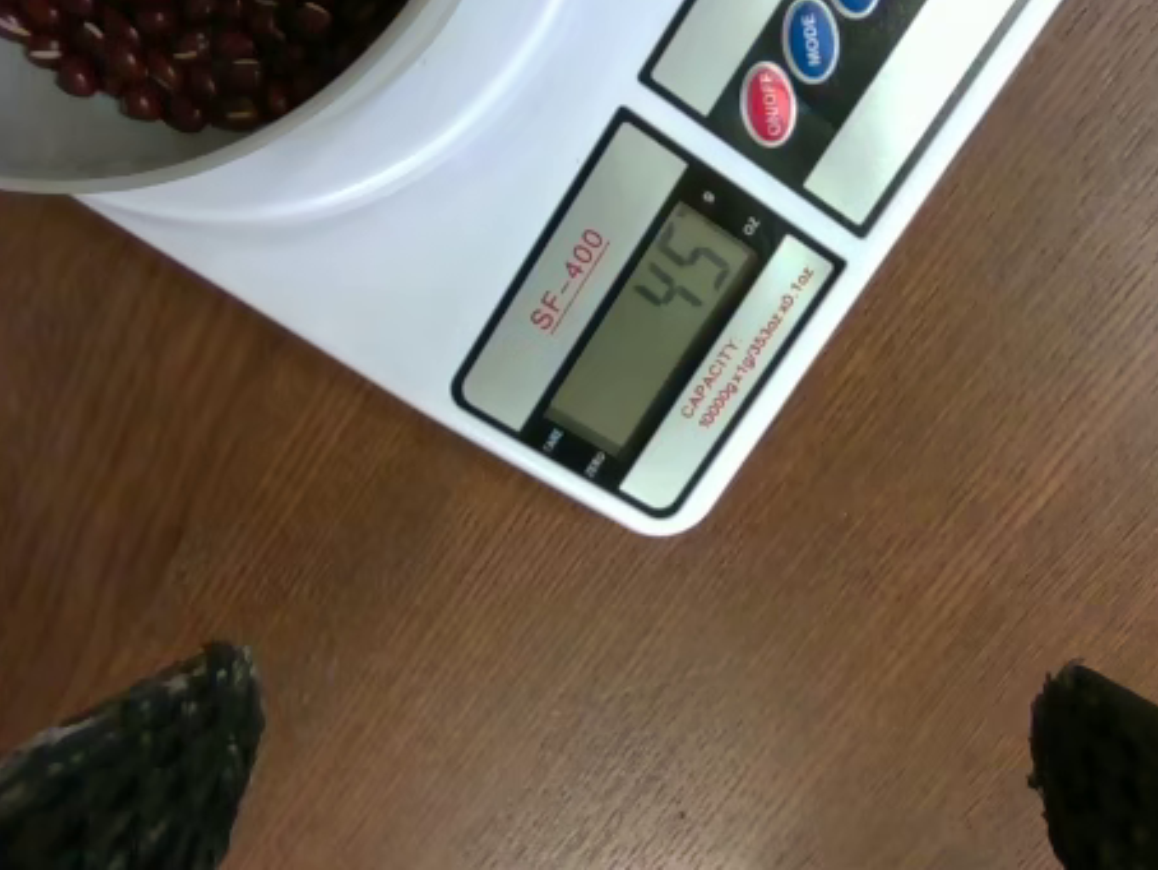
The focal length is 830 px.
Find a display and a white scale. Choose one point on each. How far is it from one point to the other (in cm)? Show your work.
Display: at (697, 258), depth ≈ 16.9 cm
White scale: at (577, 233), depth ≈ 16.6 cm
Gap across the image ≈ 2.4 cm
Depth gap = 16.9 − 16.6 = 0.3 cm
Distance = √(gap across the image² + depth gap²) = √(2.4² + 0.3²) = 2.4 cm
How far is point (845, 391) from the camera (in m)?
0.19
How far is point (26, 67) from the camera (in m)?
0.14
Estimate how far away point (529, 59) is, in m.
0.15
